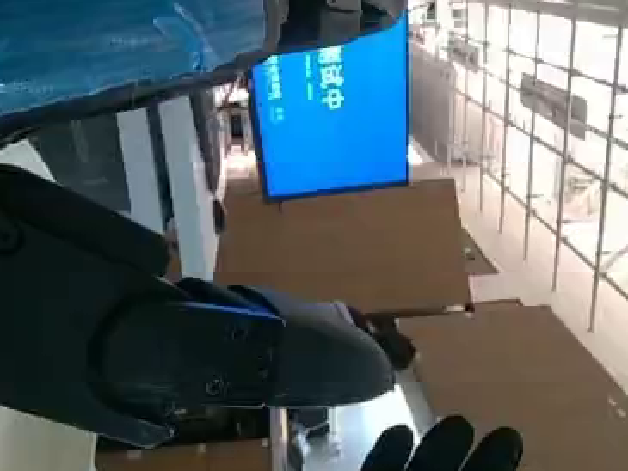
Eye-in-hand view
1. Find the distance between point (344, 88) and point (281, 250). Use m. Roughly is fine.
2.6 metres.
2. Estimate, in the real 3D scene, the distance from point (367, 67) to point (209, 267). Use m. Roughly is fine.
0.6 metres.
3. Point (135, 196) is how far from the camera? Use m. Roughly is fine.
1.3 metres.
